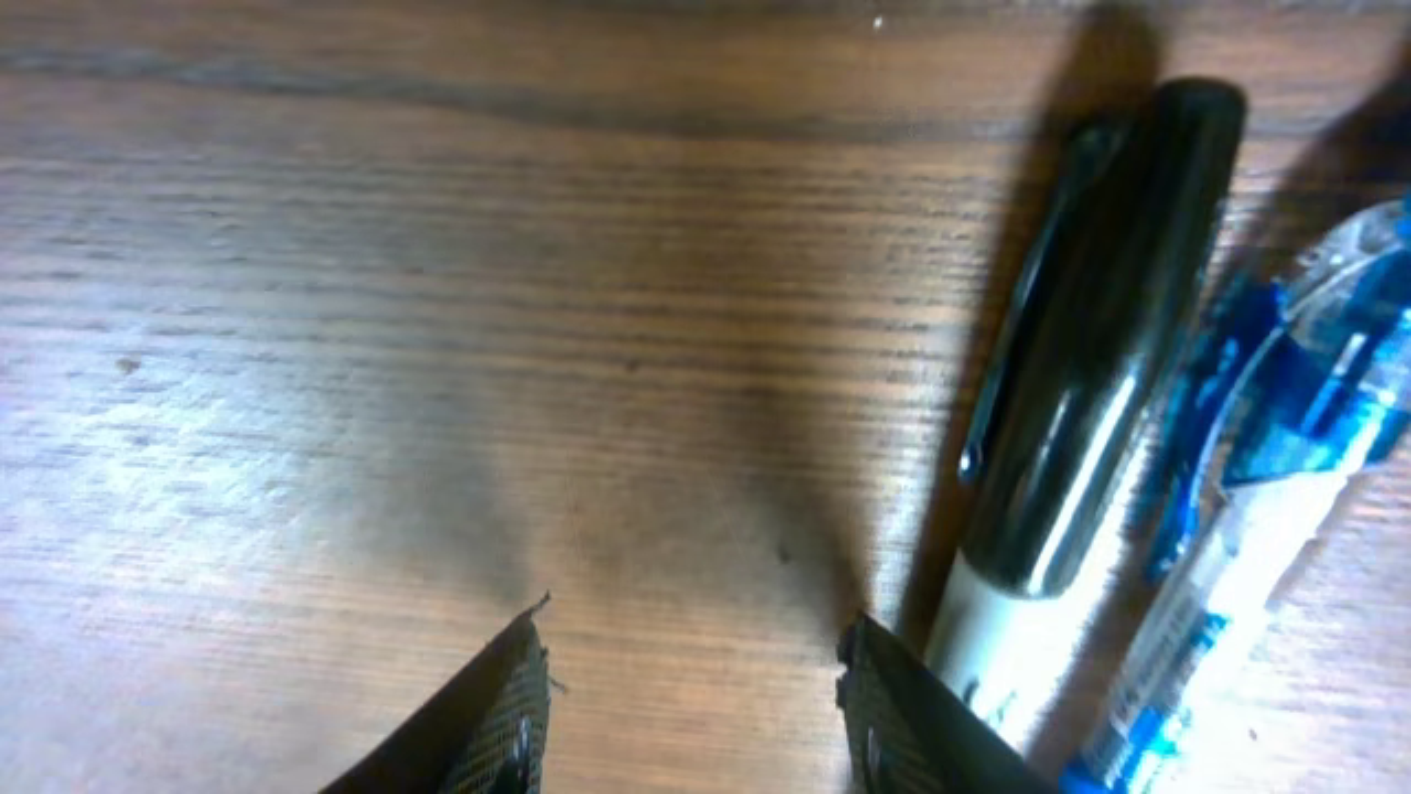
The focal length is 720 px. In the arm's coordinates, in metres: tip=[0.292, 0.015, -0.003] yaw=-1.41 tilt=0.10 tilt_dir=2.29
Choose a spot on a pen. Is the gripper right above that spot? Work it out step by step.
Pen: pixel (1319, 387)
Where the gripper would land: (702, 614)
Error right in the image ≈ 0.061 m
Error up in the image ≈ 0.043 m
Image right, in the arm's axes = (cos(yaw), sin(yaw)) = (cos(-1.41), sin(-1.41)) = (0.160, -0.987)
Image up, in the arm's axes = (-sin(yaw), cos(yaw)) = (0.987, 0.160)
Move = error right * image right + error up * image up = 0.061 * (0.160, -0.987) + 0.043 * (0.987, 0.160) = (0.052, -0.053) m
Goal = tip + move = (0.292, 0.015) + (0.052, -0.053) = (0.344, -0.038) m
Length of the move = sqrt(0.052^2 + (-0.053)^2) = 0.074 m
Lined up (within 0.02 m)? 0.074 >= 0.02, so no
